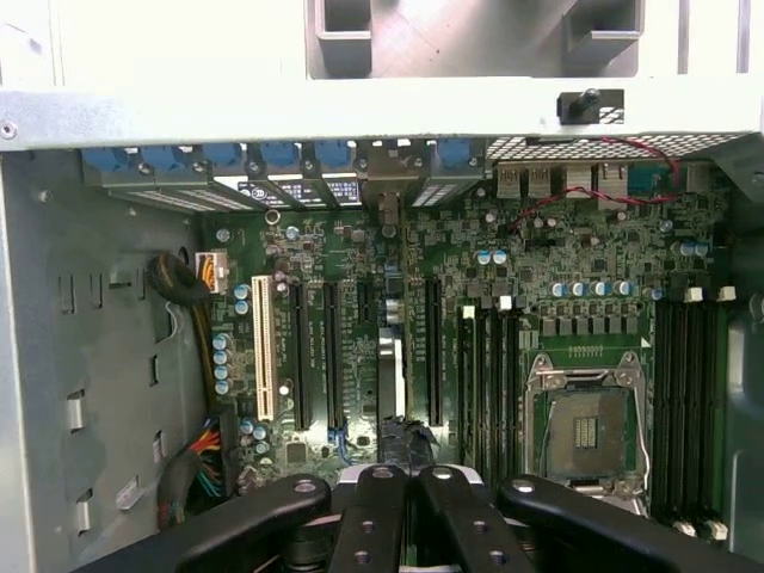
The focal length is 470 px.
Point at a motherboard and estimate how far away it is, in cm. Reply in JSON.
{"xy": [547, 333], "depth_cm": 28.8}
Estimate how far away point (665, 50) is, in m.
0.299
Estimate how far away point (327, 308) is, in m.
0.281
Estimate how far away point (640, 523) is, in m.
0.087
